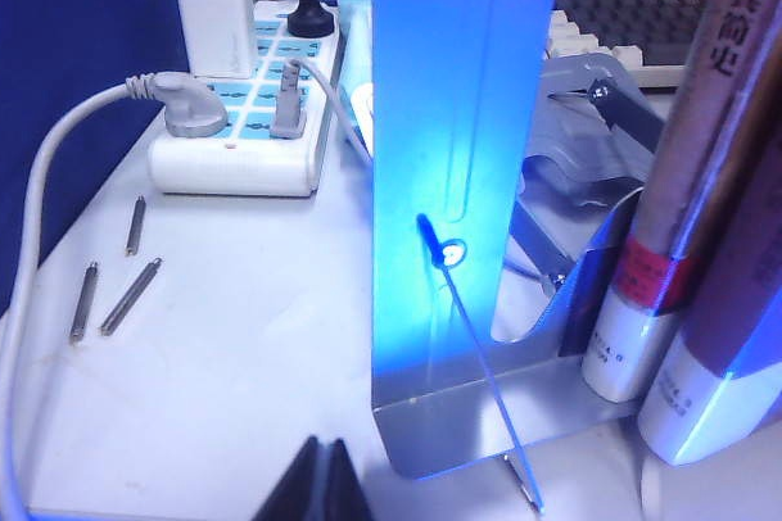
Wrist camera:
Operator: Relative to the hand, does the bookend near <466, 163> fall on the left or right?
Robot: Right.
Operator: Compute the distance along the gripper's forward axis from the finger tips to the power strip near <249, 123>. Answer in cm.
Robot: 26.9 cm.
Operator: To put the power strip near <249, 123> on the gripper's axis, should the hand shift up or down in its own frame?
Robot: Down.
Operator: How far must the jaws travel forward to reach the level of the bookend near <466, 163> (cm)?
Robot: 8.0 cm.
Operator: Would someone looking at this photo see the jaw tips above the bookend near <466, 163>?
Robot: No.
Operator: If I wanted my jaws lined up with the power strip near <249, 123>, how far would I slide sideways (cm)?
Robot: 7.3 cm left.
